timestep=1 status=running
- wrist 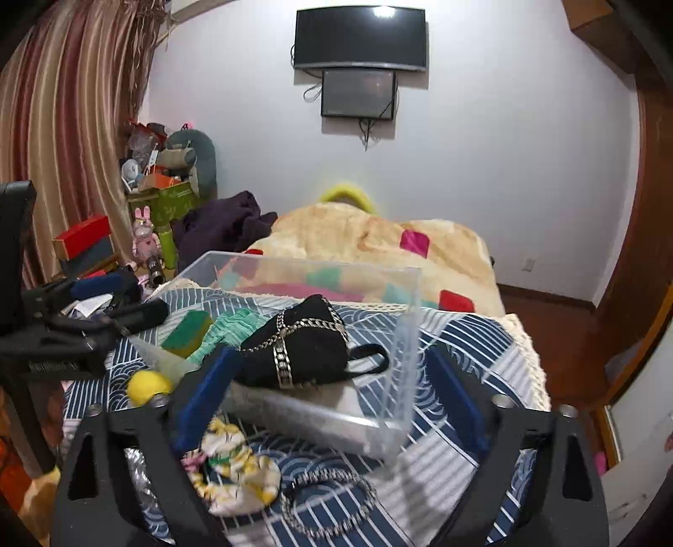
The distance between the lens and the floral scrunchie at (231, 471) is 13.7 cm.
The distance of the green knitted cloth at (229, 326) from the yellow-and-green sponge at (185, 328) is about 5.2 cm.
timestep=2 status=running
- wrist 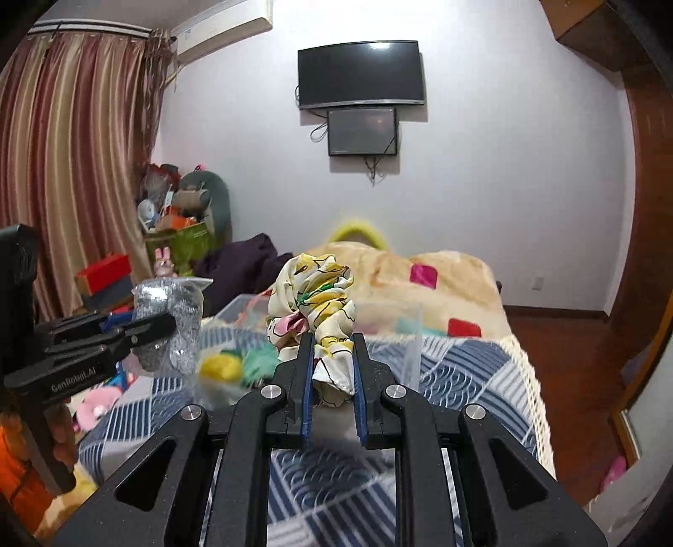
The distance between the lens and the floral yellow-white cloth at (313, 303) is 13.0 cm.
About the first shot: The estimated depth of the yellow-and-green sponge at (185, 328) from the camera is 24.6 cm.
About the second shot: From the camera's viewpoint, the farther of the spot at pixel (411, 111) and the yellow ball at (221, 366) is the spot at pixel (411, 111).
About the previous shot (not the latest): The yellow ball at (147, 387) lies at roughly 16.9 cm from the camera.
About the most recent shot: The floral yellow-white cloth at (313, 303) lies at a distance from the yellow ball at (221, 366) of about 16.6 cm.
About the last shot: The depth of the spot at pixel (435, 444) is 5.3 cm.
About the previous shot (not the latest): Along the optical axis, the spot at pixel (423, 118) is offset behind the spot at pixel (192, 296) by 87.4 cm.
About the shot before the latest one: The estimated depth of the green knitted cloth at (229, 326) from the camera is 25.1 cm.
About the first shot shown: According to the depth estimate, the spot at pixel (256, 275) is 30.5 cm from the camera.
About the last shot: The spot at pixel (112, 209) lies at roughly 128.6 cm from the camera.
